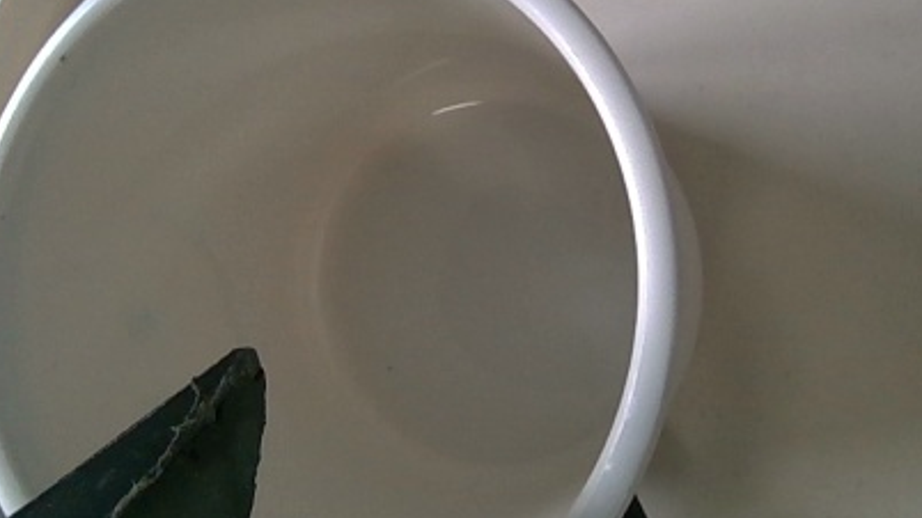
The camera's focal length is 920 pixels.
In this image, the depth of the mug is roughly 0.180 meters.
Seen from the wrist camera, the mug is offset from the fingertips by 0.055 meters left.
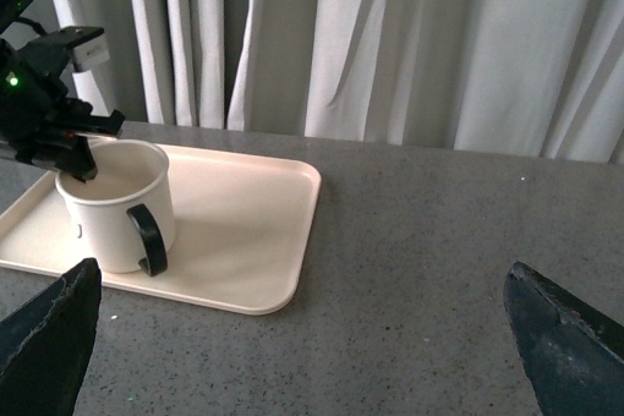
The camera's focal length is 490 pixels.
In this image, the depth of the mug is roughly 0.383 meters.
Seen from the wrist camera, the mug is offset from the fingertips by 0.121 meters left.
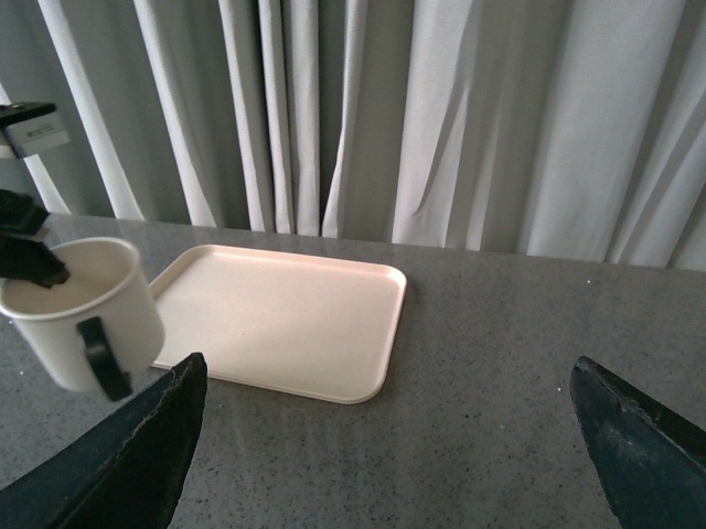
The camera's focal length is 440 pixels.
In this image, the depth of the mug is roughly 0.280 meters.
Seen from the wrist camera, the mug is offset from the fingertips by 0.176 meters left.
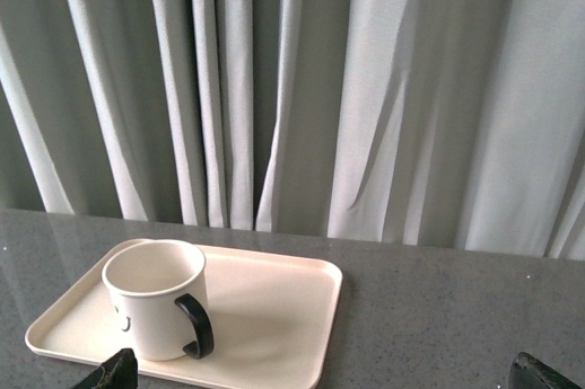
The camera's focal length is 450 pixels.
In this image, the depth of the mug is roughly 0.455 meters.
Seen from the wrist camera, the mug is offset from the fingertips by 0.143 meters left.
